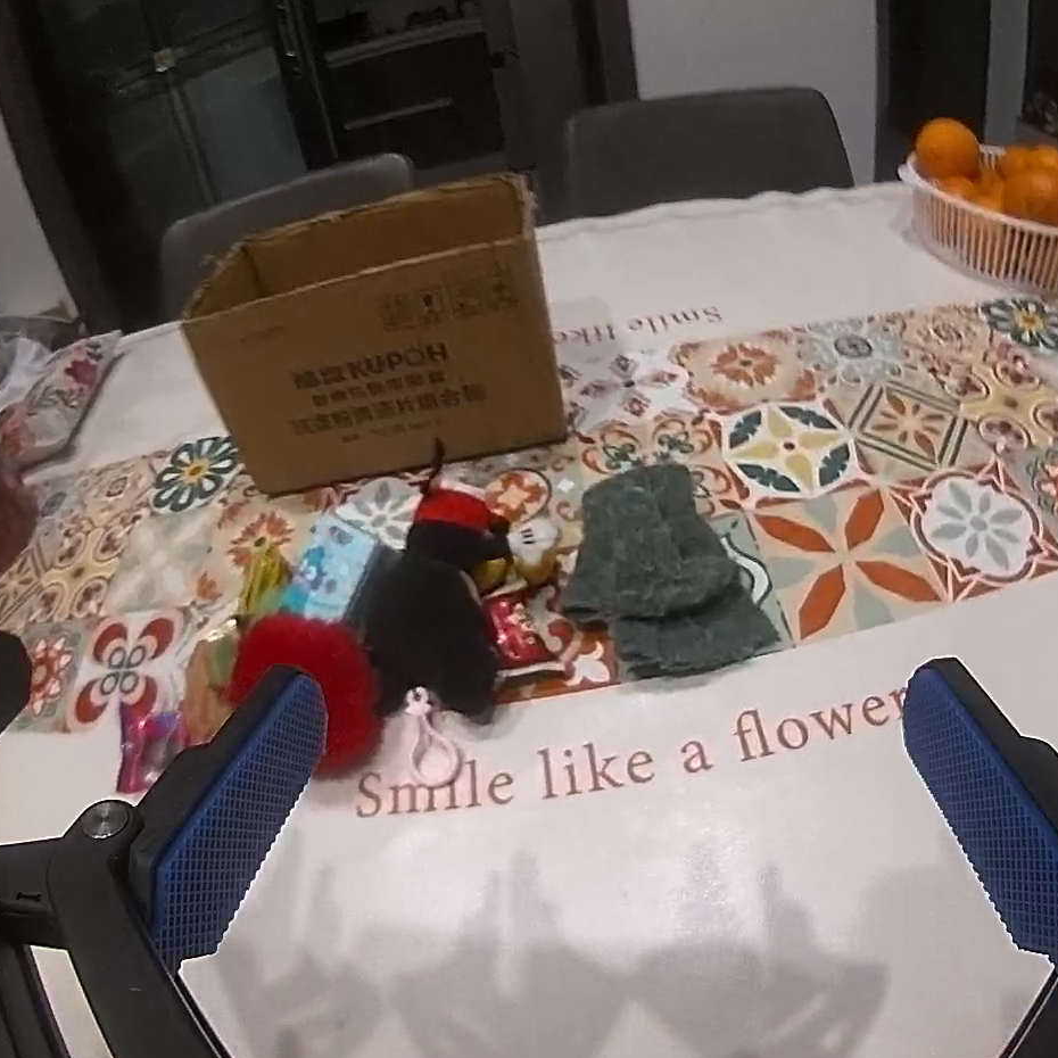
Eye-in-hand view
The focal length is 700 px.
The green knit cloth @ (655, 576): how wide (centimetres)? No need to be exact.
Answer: 9
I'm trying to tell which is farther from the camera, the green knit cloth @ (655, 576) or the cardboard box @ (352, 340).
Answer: cardboard box
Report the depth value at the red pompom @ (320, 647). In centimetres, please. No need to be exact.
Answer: 30
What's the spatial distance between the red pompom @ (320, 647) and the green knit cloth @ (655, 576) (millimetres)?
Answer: 165
